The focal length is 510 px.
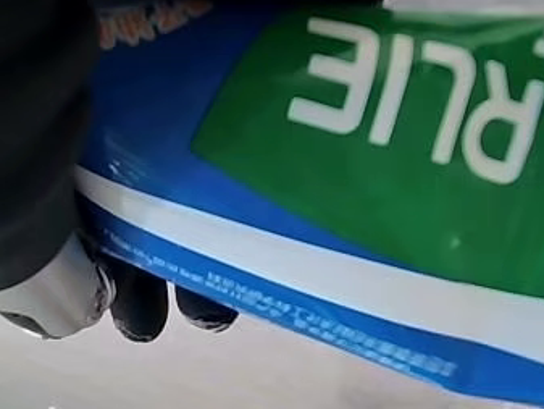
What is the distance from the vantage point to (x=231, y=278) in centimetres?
8.4

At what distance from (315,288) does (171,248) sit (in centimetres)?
2.4

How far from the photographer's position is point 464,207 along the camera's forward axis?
7.7 cm

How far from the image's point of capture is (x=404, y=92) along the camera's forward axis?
0.280ft

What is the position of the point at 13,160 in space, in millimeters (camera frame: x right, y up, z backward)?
(-33, 6, -61)

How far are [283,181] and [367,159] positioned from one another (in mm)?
12

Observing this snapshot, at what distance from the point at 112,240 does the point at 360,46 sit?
0.167 ft

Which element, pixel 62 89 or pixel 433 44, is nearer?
pixel 62 89

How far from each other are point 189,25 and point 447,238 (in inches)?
2.16

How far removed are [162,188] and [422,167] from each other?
0.124 ft

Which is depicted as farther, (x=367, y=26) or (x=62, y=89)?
(x=367, y=26)

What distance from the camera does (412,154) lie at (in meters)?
0.081

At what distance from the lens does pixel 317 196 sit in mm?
80

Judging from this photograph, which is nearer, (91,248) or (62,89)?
(62,89)

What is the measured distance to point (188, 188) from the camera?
3.16 inches

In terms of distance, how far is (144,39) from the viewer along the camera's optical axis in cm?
8.7

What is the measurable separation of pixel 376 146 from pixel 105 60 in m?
0.044

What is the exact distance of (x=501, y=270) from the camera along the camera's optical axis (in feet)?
0.250

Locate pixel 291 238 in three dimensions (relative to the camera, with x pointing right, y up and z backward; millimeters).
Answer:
(3, -5, -80)

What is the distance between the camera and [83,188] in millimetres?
81

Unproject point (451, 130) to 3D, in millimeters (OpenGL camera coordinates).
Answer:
(25, 10, -82)
